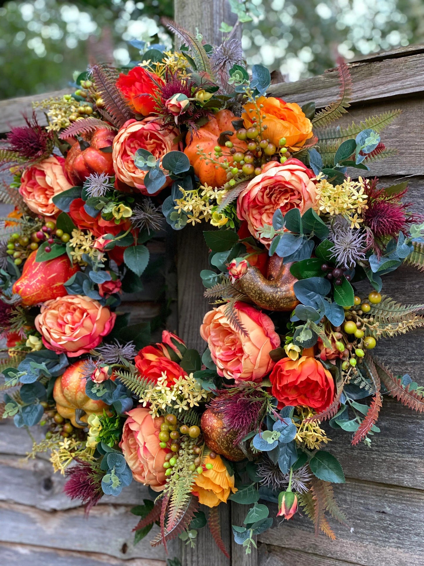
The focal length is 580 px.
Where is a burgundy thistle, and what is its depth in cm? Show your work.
Location: (239, 409)
Opposite edges: (211, 401), (262, 416)
Apparent size = √((262 − 211)² + (416 − 401)²) = 53 px
Real size ≈ 6.4 cm
Depth = focal length × real size / apparent size = 580 × 6.4 / 53 = 70.0 cm
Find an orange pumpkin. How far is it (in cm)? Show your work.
Location: (209, 145)
Opposite edges: (202, 184), (222, 109)
Apparent size = √((222 − 202)² + (184 − 109)²) = 78 px
Real size ≈ 9.8 cm
Depth = focal length × real size / apparent size = 580 × 9.8 / 78 = 72.9 cm
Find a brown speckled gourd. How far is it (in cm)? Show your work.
Location: (270, 286)
Opposite edges: (243, 275), (298, 301)
Apparent size = √((298 − 243)² + (301 − 275)²) = 61 px
Real size ≈ 7.1 cm
Depth = focal length × real size / apparent size = 580 × 7.1 / 61 = 67.5 cm
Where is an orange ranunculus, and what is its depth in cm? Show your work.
Location: (275, 194)
Opposite edges: (240, 219), (310, 170)
Apparent size = √((310 − 240)² + (219 − 170)²) = 85 px
Real size ≈ 10.0 cm
Depth = focal length × real size / apparent size = 580 × 10.0 / 85 = 68.2 cm
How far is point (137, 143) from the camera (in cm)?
74.3
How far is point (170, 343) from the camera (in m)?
0.778
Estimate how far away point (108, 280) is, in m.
0.800
